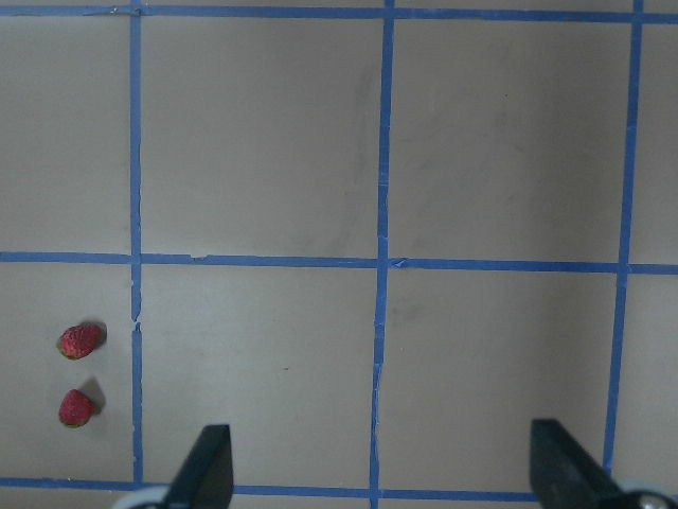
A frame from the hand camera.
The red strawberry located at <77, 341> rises 1in from the tabletop.
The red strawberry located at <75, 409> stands 1in high.
